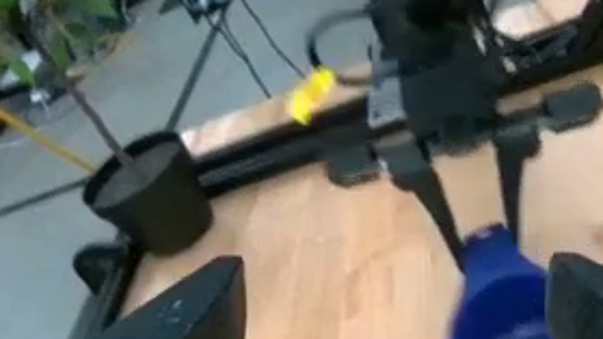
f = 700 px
### Estimate depth: the spot at pixel [232, 165].
(A) 0.52 metres
(B) 1.30 metres
(C) 0.82 metres
(C)

### Can you tell how far the spot at pixel [169, 91] is from the camera?
(A) 3.55 metres
(B) 10.45 metres
(C) 17.92 metres
(D) 6.09 metres
(A)

### Find the depth of the spot at pixel [94, 251].
(A) 0.78 metres
(B) 0.46 metres
(A)

### Which is closer to the camera if you compare the spot at pixel [106, 48] and the spot at pixel [39, 158]?
(A) the spot at pixel [39, 158]
(B) the spot at pixel [106, 48]
(A)

